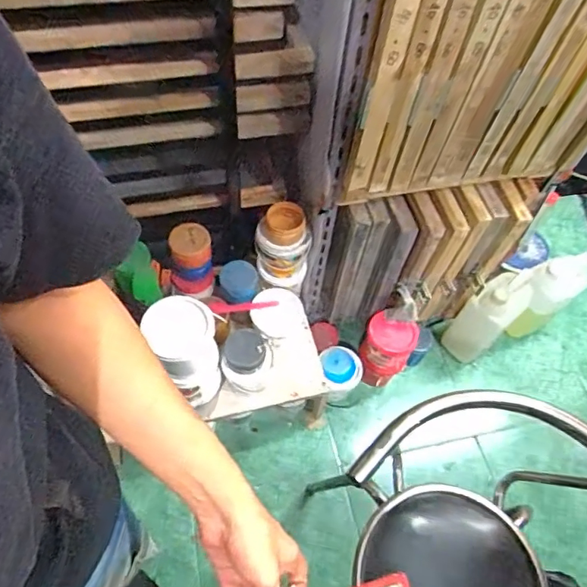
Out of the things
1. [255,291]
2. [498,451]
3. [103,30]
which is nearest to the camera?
[103,30]

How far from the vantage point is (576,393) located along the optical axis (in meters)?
1.556

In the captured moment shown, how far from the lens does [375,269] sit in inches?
49.38

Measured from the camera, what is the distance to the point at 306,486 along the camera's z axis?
136.4 cm

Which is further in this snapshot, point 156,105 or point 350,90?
point 156,105

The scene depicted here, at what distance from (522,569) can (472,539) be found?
90mm

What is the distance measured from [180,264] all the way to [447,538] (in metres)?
0.789

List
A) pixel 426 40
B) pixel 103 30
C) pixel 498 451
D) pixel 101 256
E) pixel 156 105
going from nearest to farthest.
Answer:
1. pixel 101 256
2. pixel 426 40
3. pixel 103 30
4. pixel 156 105
5. pixel 498 451

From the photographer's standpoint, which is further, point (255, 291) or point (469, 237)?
point (255, 291)

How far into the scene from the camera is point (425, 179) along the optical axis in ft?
3.383

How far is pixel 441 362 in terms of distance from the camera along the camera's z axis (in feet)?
5.161

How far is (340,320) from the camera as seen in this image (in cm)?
147.6

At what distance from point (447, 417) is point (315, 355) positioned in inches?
19.66

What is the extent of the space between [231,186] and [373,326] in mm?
515

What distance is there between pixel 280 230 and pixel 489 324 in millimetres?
658

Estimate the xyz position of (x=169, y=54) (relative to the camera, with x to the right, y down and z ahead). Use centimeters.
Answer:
(-22.0, -42.3, 88.9)

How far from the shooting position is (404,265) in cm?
122.2

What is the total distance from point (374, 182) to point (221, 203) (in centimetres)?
39.4

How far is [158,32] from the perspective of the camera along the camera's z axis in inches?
33.66

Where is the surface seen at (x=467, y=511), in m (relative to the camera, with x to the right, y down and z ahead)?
(0.321, 0.402, 0.923)

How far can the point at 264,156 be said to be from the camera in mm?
1172

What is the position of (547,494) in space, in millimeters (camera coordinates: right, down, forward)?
(713, 564, 1404)

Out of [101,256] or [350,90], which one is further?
[350,90]
